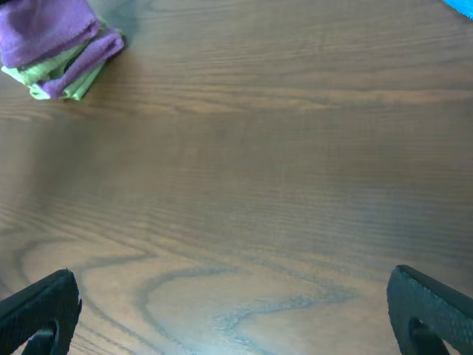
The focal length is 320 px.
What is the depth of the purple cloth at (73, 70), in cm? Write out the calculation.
Real size ≈ 14.7 cm
Opposite edges: (46, 92), (119, 34)
Size in pixels = √((119 - 46)² + (92 - 34)²) = 93 px
Distance from the camera = focal length × real size / size in pixels = 320 × 14.7 / 93 = 50.6 cm
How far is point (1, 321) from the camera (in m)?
0.065
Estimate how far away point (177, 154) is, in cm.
38.2
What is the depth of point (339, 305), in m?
0.247
